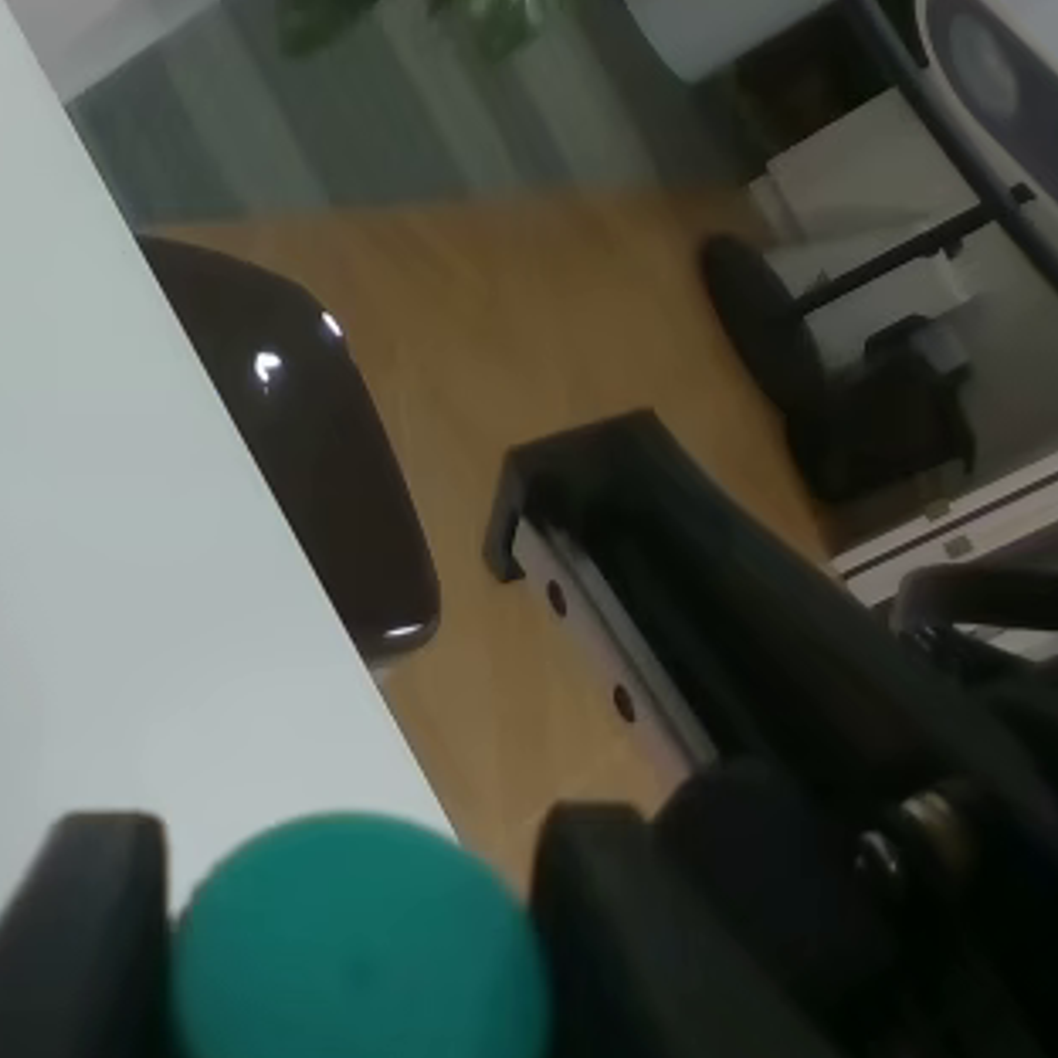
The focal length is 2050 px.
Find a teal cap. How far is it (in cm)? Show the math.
Location: (357, 1022)
Endpoints: (178, 1035), (547, 1035)
Size in the image = 547 - 178 = 369 px
True size ~ 1.9 cm
Depth = focal length * true size / size in the image = 2050 * 1.9 / 369 = 10.6 cm
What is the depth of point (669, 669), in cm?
21.7
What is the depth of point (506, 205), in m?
3.143
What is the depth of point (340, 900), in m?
0.112
